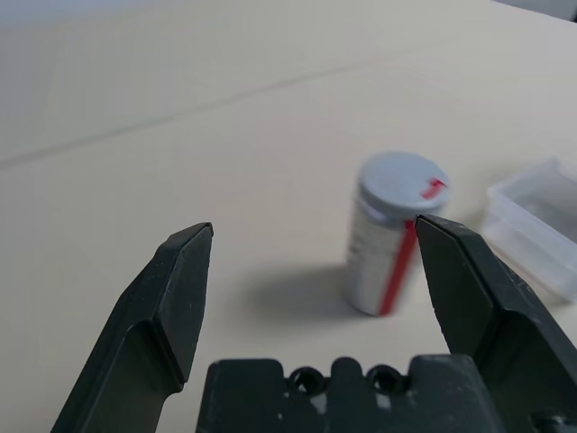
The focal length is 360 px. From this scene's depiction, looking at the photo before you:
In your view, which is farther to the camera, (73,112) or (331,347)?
(73,112)

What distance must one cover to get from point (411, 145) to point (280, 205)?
6.48 inches

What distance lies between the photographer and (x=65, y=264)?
0.988ft

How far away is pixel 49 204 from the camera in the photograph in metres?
0.352

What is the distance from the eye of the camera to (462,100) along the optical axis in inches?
17.73

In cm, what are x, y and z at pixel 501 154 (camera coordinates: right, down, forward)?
(23.0, -6.9, 38.1)

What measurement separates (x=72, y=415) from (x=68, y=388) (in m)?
0.216

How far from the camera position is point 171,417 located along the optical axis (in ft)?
0.723

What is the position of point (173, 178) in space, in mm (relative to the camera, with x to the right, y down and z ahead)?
(-120, -42, 371)

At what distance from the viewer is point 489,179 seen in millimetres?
355

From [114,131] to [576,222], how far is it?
48.6 centimetres

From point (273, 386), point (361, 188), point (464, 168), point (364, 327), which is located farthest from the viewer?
point (464, 168)

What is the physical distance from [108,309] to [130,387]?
0.226 metres

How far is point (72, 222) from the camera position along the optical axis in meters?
0.336

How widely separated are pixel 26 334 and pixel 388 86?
1.537 feet

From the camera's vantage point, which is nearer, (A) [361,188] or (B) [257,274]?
(A) [361,188]

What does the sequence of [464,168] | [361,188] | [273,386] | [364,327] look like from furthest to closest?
[464,168]
[364,327]
[361,188]
[273,386]

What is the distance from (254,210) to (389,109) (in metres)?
0.223

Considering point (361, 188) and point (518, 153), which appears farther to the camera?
point (518, 153)

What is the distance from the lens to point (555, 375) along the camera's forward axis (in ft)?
0.221

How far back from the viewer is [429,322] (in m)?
0.267

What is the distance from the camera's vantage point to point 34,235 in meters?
0.324

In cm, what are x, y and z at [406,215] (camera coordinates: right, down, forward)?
(5.8, -0.2, 17.7)
